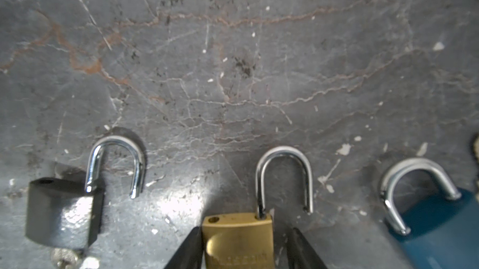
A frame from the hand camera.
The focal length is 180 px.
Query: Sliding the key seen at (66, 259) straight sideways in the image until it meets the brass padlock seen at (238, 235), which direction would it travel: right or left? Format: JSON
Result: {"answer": "right"}
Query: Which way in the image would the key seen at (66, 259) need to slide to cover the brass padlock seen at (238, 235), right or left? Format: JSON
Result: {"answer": "right"}
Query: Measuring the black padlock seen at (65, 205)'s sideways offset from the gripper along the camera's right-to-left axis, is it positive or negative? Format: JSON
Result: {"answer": "positive"}
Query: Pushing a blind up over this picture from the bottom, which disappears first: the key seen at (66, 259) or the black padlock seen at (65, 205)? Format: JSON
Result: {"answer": "the key"}
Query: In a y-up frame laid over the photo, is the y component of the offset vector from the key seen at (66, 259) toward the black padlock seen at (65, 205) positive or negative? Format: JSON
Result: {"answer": "positive"}
